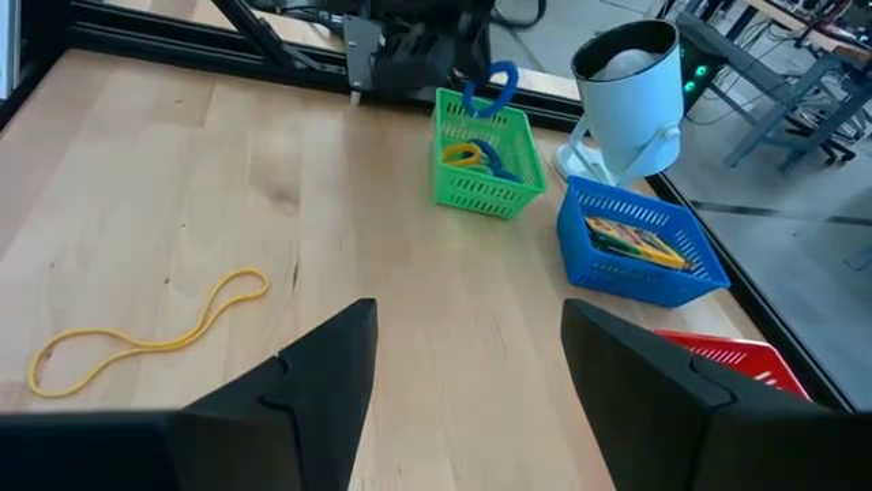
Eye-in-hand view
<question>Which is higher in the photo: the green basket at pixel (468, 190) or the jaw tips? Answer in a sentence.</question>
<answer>In the photo, the green basket at pixel (468, 190) appears higher than the jaw tips.</answer>
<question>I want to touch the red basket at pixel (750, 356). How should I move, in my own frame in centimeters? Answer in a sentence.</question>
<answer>Measured from the fingertips in the gripper frame, the red basket at pixel (750, 356) lies 26 cm to the right, 17 cm down and 22 cm forward.</answer>
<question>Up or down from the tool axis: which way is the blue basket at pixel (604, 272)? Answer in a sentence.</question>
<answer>In the tool frame, pointing straight at the blue basket at pixel (604, 272) requires the gripper to move down.</answer>
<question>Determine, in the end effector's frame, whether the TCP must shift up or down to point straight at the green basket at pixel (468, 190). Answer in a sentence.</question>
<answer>To aim directly at the green basket at pixel (468, 190), the end effector must shift, in its own frame, down.</answer>
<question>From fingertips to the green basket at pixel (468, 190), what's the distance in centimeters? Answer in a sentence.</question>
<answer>The distance separating the green basket at pixel (468, 190) from the fingertips is 34 cm.</answer>
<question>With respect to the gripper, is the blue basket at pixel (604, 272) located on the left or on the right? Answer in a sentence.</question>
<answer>The side of the gripper that the blue basket at pixel (604, 272) is on is the right.</answer>
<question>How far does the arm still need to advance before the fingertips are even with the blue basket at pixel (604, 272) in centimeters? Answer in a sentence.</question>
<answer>To be level with the blue basket at pixel (604, 272), the gripper must still advance 28 cm.</answer>
